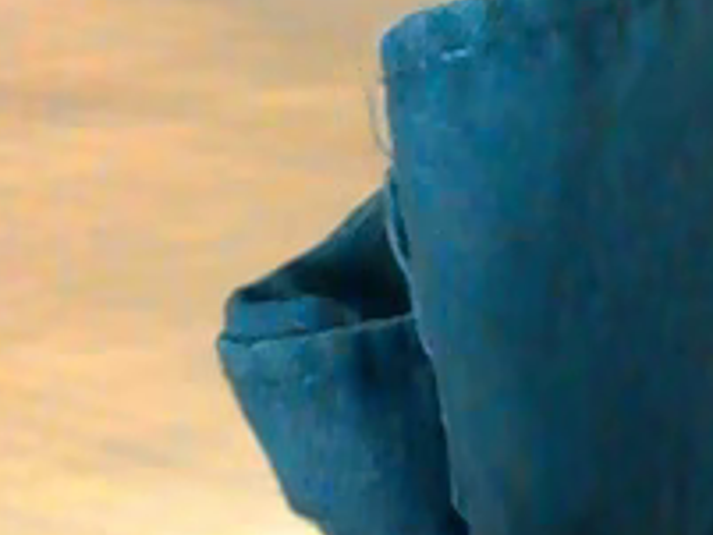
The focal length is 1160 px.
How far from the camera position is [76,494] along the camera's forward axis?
28.3 cm

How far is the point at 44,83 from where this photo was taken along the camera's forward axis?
30.5 cm

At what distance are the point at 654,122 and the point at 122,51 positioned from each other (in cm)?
13.5

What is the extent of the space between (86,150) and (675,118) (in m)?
0.144

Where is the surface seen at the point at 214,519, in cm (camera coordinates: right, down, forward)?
(-3.1, 5.8, 27.2)

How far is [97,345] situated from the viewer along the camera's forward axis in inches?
11.34

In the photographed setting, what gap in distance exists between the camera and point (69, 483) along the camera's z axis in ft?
0.931

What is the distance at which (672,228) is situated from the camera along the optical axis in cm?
24.1

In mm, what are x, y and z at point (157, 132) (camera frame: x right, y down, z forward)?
(-46, -32, 293)

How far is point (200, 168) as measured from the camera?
288mm

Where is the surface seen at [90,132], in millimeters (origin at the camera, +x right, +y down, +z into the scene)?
(-63, -33, 298)

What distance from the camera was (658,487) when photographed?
0.235 m

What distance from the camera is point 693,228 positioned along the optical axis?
242 millimetres

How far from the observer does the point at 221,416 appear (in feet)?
0.904
